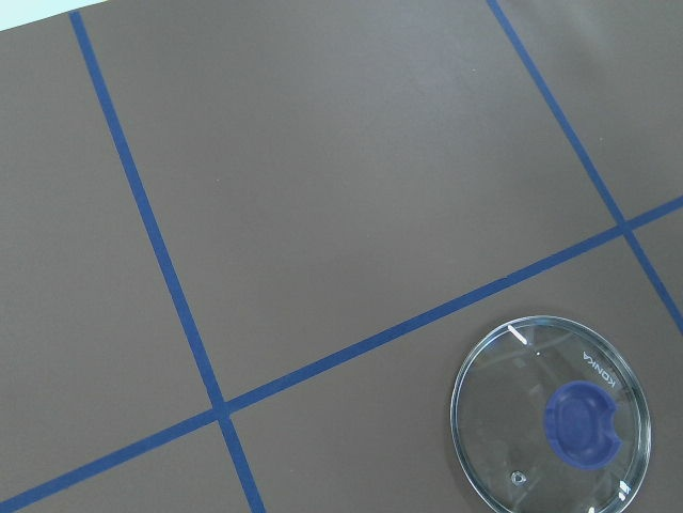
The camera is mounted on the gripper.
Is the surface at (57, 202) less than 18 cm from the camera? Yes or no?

No

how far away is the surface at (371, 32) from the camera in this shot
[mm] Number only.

498

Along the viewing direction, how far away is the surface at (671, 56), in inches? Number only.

20.8

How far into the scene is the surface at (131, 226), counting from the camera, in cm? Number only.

42.7

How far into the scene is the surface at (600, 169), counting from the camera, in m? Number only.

0.485

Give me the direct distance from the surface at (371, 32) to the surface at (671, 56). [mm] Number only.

325

